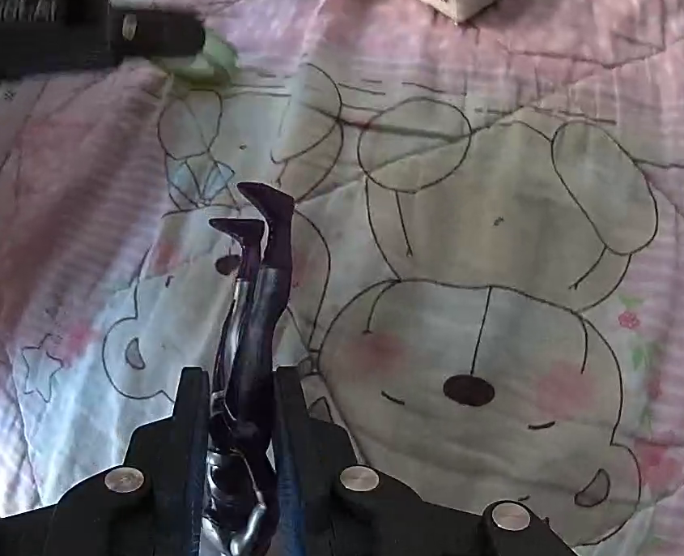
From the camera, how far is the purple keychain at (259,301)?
Approximately 11.7 cm.
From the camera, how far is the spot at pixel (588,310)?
Approximately 12.6 cm.
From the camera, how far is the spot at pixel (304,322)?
Approximately 14.7 cm.
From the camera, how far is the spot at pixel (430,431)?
Approximately 12.8 cm.
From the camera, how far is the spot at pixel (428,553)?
Approximately 6.4 cm.
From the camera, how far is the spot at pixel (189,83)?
Approximately 19.3 cm.
